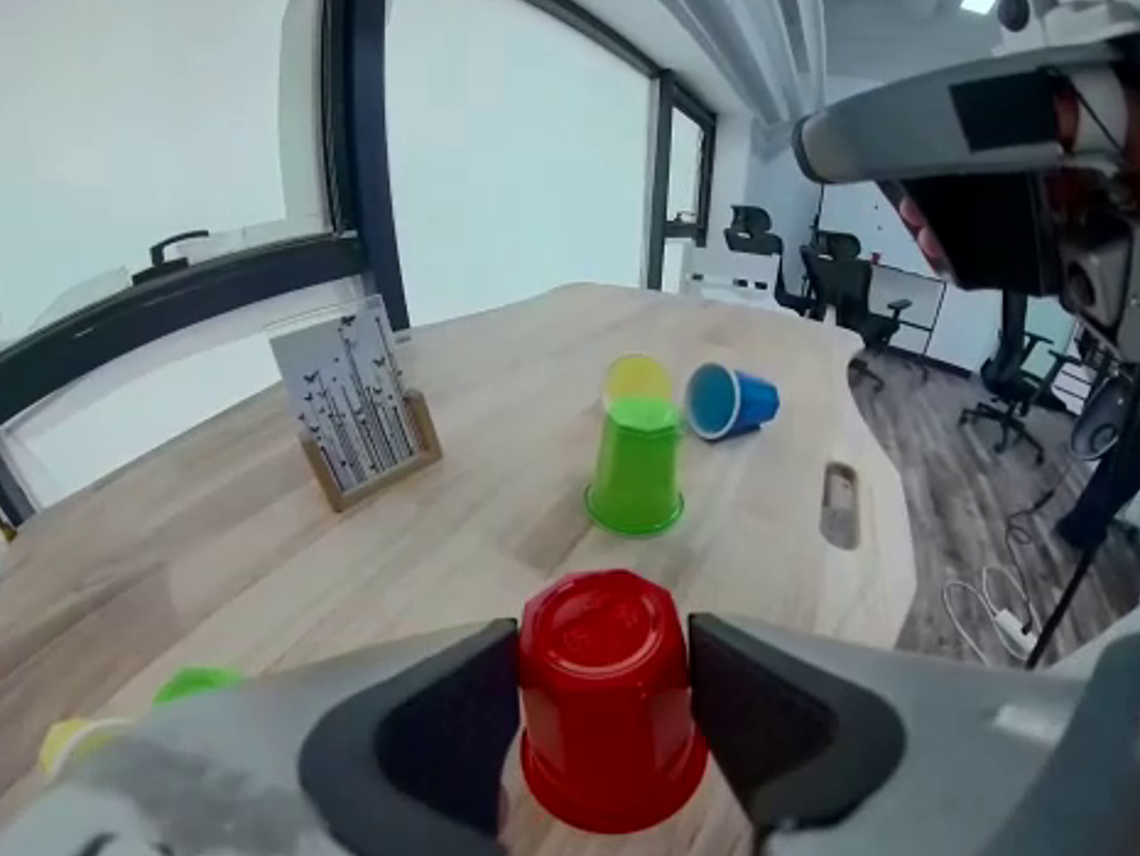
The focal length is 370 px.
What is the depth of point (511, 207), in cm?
110.2
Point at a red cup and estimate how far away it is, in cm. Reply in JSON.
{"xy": [614, 756], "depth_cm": 9.2}
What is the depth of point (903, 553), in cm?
22.2
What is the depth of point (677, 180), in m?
2.099
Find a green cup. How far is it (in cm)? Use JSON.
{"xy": [636, 499], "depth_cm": 23.3}
